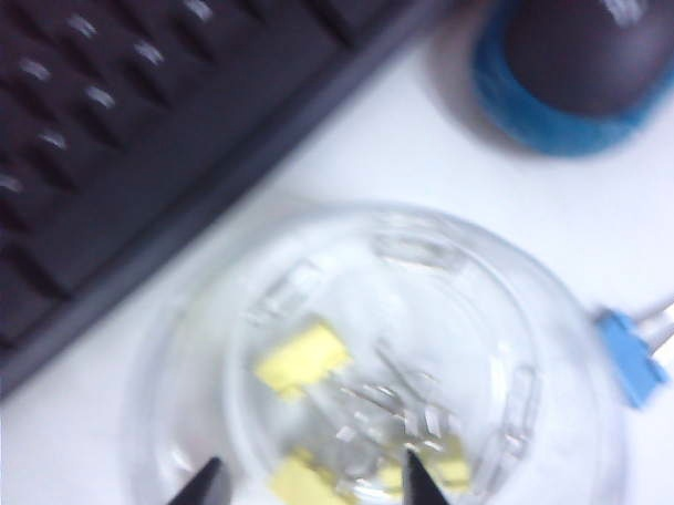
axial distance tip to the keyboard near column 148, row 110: 8.5 centimetres
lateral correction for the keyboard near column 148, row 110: left 5.4 centimetres
